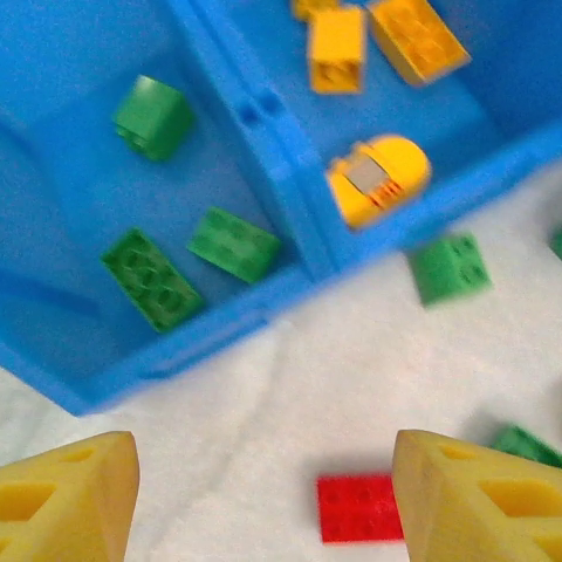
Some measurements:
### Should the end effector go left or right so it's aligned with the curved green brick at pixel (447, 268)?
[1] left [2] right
2

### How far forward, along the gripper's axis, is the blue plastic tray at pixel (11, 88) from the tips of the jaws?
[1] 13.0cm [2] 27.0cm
2

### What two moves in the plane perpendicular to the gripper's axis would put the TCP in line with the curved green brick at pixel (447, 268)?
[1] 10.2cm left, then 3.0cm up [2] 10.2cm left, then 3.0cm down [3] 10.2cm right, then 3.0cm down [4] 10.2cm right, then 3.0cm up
3

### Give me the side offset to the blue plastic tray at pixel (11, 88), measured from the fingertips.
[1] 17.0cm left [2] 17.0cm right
1

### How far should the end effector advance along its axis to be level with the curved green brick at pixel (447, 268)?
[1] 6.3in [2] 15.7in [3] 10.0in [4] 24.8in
1

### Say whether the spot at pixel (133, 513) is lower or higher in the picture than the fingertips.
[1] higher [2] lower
2

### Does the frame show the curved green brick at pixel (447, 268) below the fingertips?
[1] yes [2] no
2

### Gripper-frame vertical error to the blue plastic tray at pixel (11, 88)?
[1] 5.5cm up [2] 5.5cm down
1

